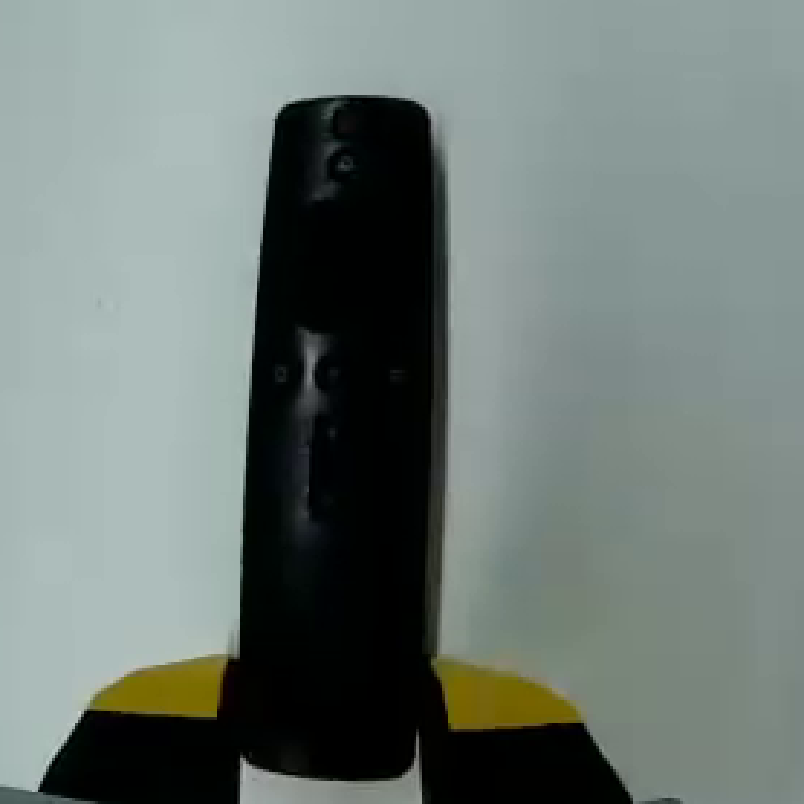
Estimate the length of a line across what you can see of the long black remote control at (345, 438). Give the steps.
Real size: about 3.5 cm
Endpoints: (251, 436), (430, 441)
Size in pixels = sqrt((430 - 251)^2 + (441 - 436)^2) = 179 px
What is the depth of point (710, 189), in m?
0.144
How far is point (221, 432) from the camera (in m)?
0.138
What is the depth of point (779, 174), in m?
0.144
